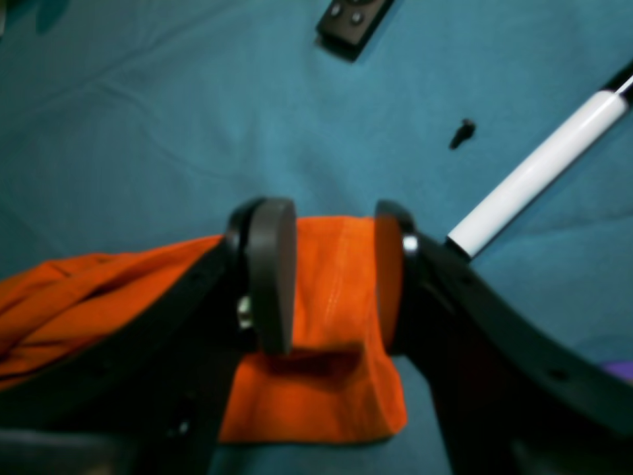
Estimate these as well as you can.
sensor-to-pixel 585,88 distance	18.9 centimeters
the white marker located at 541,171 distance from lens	17.9 centimeters
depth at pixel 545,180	18.0 centimeters
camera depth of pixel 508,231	18.9 centimeters
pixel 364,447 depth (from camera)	19.4 centimeters
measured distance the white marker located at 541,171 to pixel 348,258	10.9 centimeters
